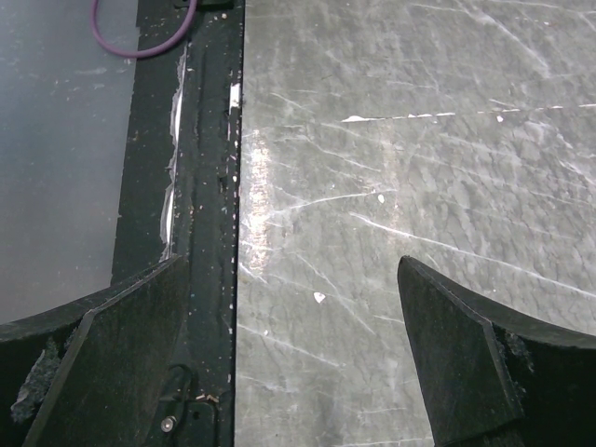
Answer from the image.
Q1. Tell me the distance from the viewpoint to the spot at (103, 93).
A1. approximately 39.5 centimeters

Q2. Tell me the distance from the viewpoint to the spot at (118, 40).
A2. approximately 41.4 centimeters

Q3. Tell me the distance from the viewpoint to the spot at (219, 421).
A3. approximately 29.5 centimeters

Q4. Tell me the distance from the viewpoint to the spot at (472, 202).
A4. approximately 33.0 centimeters

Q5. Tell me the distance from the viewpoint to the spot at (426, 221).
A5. approximately 32.9 centimeters

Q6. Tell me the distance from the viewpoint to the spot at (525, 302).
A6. approximately 30.2 centimeters

